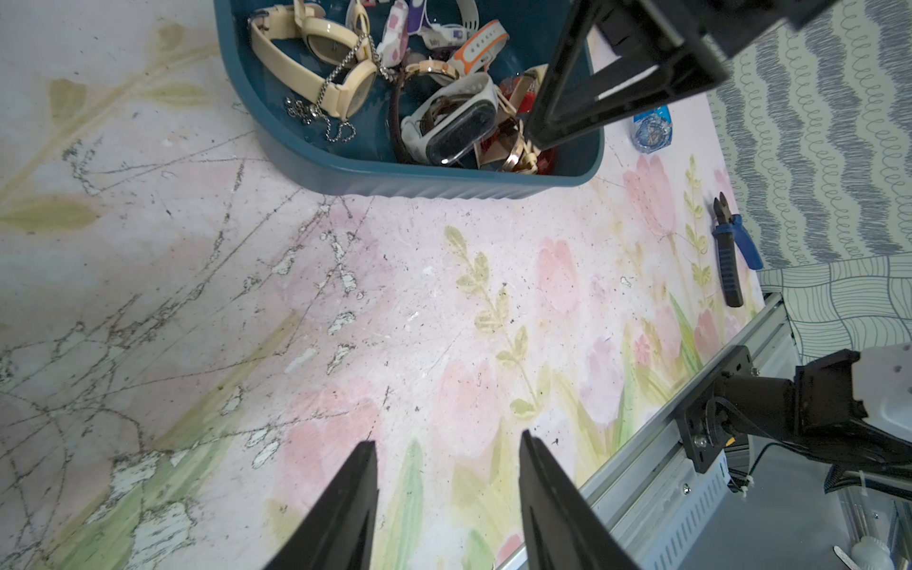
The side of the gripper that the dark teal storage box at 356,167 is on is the left.
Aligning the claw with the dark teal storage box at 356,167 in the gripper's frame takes 4.2 cm left and 6.4 cm up.
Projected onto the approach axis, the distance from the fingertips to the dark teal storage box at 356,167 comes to 9.0 cm.
